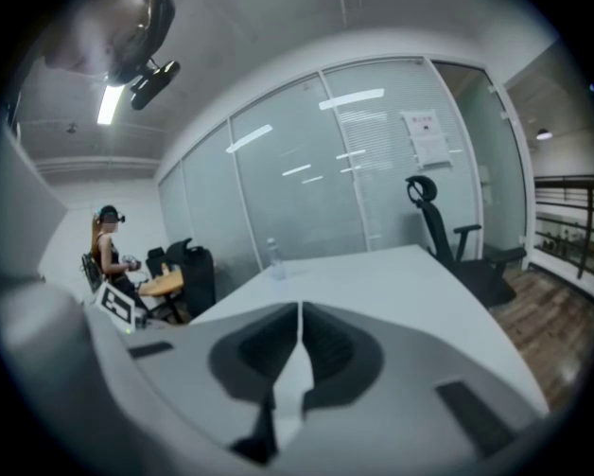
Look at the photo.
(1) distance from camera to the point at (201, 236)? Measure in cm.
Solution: 178
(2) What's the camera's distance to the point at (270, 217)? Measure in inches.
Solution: 52
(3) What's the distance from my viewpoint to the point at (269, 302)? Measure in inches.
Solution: 22
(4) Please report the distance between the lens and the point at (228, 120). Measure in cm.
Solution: 124
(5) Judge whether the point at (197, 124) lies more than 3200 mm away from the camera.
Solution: nope
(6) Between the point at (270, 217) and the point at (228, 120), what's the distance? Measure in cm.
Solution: 126
